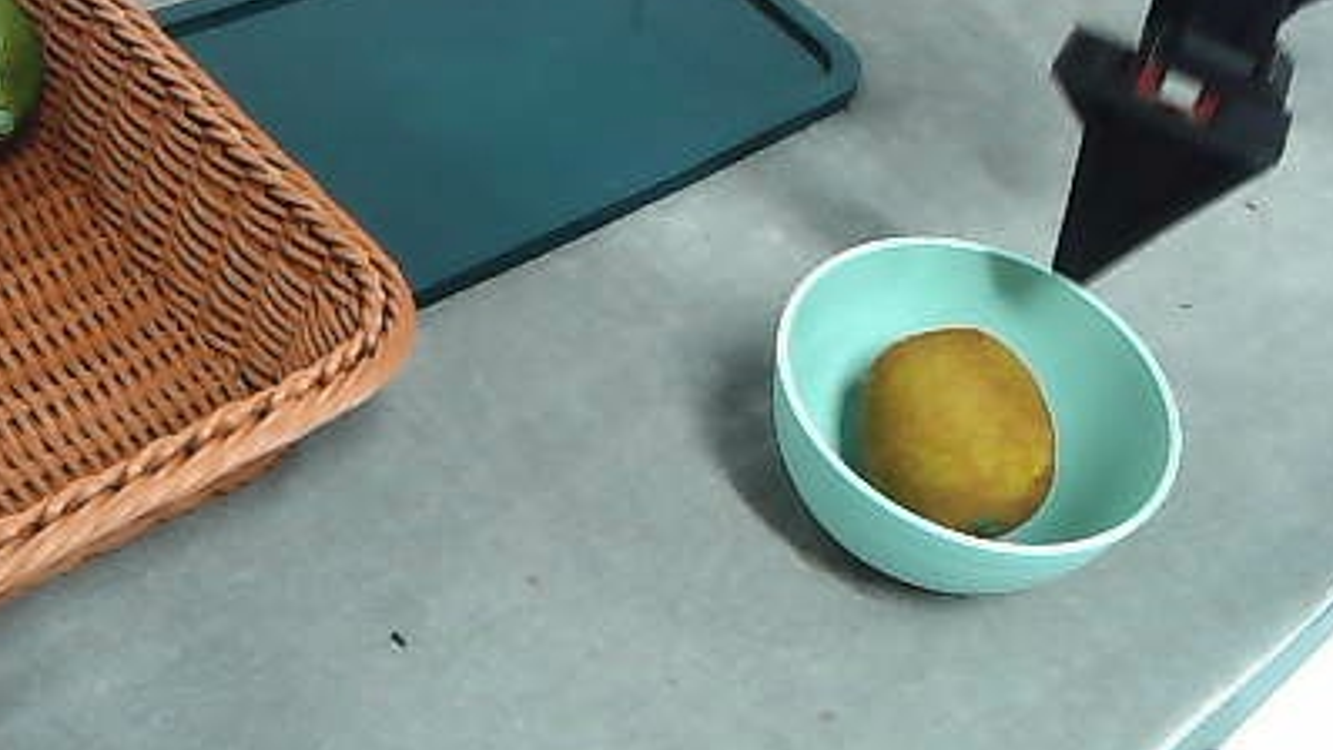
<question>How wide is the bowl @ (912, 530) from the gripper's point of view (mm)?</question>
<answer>122 millimetres.</answer>
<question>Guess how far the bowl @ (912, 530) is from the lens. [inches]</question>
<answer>16.5 inches.</answer>
